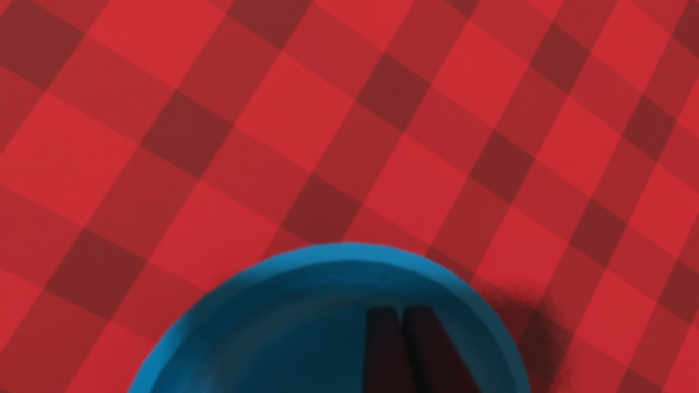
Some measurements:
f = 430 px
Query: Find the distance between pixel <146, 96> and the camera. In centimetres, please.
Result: 8.1 cm
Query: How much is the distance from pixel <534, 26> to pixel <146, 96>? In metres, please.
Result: 0.087 m
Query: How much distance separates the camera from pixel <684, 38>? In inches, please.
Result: 4.4 in
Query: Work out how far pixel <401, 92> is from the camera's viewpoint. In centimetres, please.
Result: 9.3 cm
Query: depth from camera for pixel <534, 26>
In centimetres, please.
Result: 10.1 cm
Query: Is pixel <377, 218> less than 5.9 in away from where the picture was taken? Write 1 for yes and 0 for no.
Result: 1
